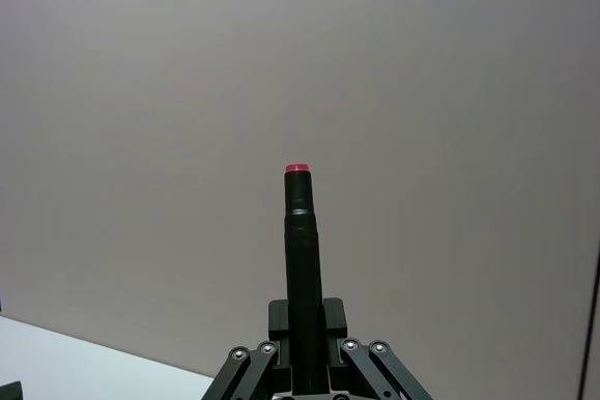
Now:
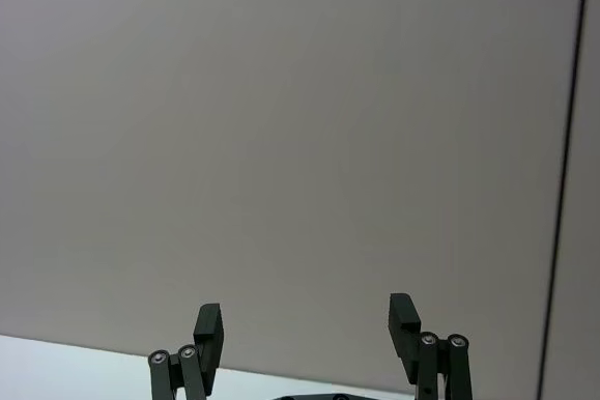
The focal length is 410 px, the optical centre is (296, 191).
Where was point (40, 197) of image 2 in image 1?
[85, 189]
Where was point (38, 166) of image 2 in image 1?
[88, 162]
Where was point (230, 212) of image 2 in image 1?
[257, 214]
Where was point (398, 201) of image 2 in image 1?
[404, 212]
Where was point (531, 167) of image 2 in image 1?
[514, 190]
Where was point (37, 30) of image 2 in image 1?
[109, 46]
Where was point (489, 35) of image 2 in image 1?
[486, 83]
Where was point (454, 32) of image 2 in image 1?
[458, 78]
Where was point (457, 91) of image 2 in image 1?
[458, 125]
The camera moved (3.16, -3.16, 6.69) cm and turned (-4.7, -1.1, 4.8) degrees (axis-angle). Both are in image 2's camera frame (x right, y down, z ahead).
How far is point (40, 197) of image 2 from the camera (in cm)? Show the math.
In image 1: (85, 189)
Lens distortion: small
Without the rotation = (85, 189) rotated by (4.7, 1.1, -4.8) degrees = (94, 173)
Parallax in x = 94 - 40 = 54 px
Pixels from centre = 94 - 296 = -202 px
Depth = (focal length × move right - pixels from centre × move ahead) / parallax = (410 × 3.16 - (-202) × 6.69) / 54 = (1295.6 - (-1351.38)) / 54 = 2646.98 / 54 = 49.0 cm
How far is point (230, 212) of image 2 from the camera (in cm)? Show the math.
In image 1: (257, 214)
Lens distortion: small
Without the rotation = (257, 214) rotated by (4.7, 1.1, -4.8) degrees = (266, 183)
Parallax in x = 266 - 230 = 36 px
Pixels from centre = 266 - 296 = -30 px
Depth = (focal length × move right - pixels from centre × move ahead) / parallax = (410 × 3.16 - (-30) × 6.69) / 36 = (1295.6 - (-200.7)) / 36 = 1496.3 / 36 = 41.6 cm
